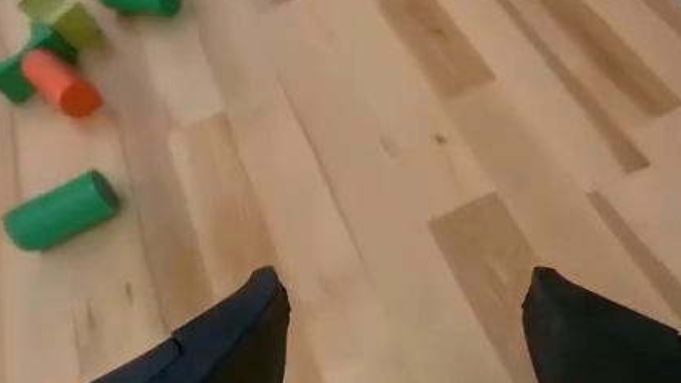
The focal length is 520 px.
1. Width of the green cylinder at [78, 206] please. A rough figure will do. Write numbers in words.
thirty-one millimetres
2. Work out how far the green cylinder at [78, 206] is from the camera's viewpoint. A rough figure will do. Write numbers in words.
three hundred twenty-four millimetres
